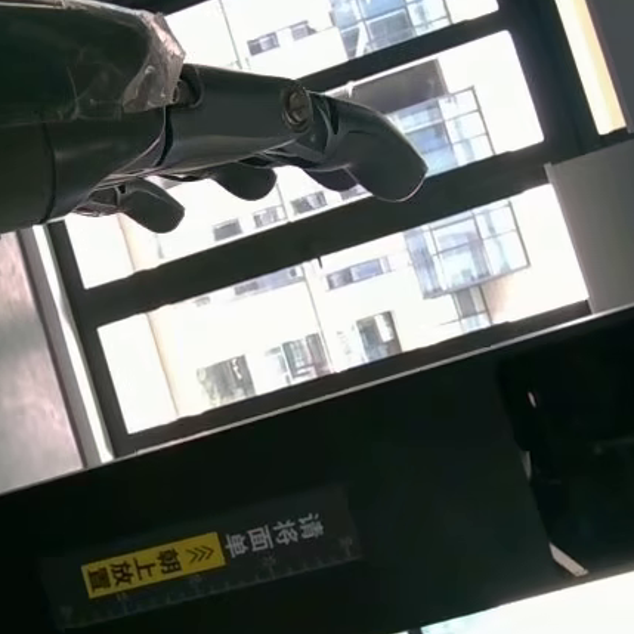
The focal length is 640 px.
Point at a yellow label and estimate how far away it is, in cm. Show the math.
Location: (175, 560)
Opposite edges: (84, 583), (220, 548)
Apparent size = sqrt((220 - 84)^2 + (583 - 548)^2) = 140 px
True size ≈ 8.2 cm
Distance = focal length * true size / apparent size = 640 * 8.2 / 140 = 37.5 cm
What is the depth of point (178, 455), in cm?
36.3
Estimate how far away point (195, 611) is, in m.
0.357
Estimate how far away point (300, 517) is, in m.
0.351
